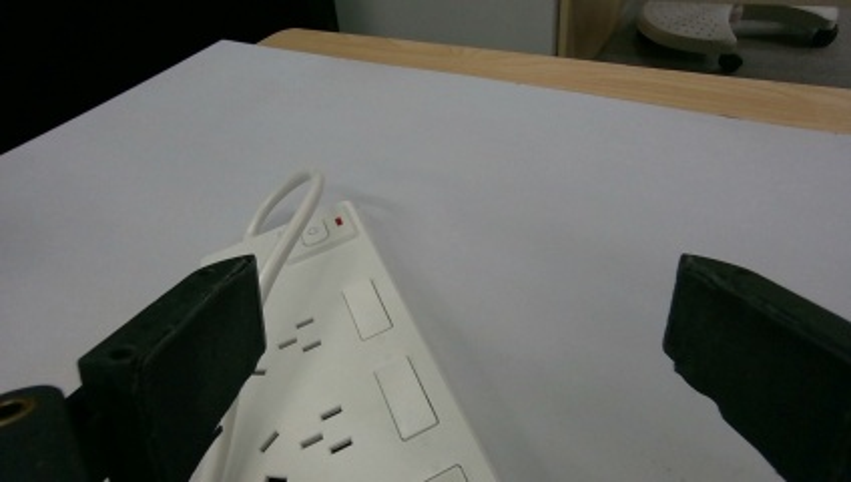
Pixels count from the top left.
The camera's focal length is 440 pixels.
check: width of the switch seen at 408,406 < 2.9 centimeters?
yes

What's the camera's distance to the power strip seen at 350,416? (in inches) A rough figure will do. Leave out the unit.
6

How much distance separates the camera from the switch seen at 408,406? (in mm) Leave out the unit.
152

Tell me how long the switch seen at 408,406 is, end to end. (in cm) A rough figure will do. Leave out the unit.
3

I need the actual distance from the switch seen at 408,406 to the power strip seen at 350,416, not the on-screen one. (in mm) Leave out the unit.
21

